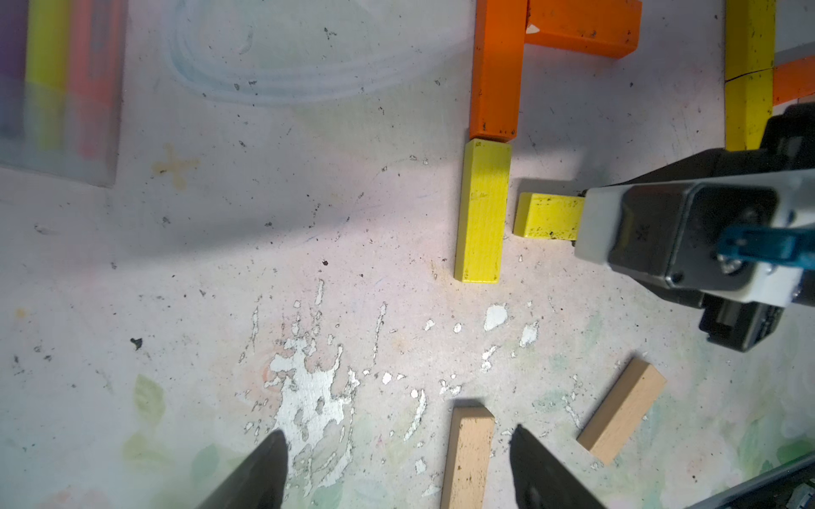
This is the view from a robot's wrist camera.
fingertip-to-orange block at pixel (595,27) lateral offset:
Right 133 millimetres
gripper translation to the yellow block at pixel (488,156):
Right 59 millimetres, up 66 millimetres, forward 137 millimetres
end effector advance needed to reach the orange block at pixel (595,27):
179 millimetres
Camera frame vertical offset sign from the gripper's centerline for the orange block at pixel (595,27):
Up
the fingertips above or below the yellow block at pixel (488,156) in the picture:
Below
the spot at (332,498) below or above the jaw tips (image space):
Below
